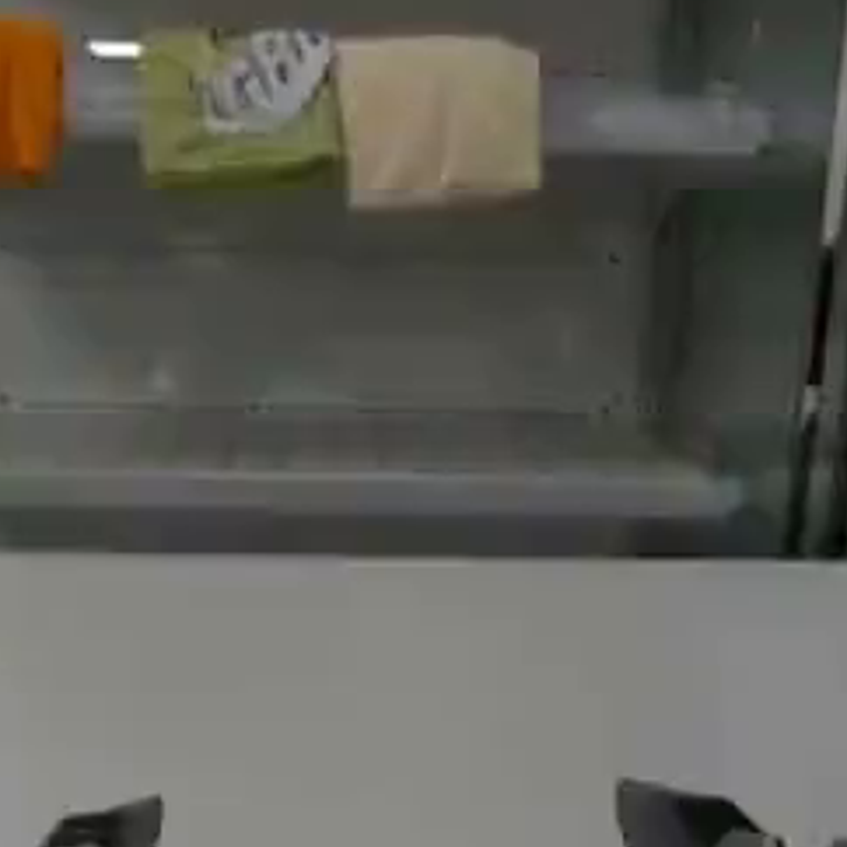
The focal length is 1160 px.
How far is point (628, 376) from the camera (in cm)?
152.7
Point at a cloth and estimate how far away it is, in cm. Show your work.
Location: (439, 89)
Opposite edges: (346, 125), (542, 116)
Size in pixels = sqrt((542 - 346)^2 + (125 - 116)^2) = 196 px
Real size: about 18.7 cm
Depth = focal length * real size / size in pixels = 1160 * 18.7 / 196 = 110.7 cm
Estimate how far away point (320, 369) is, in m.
1.52
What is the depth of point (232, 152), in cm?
108.4
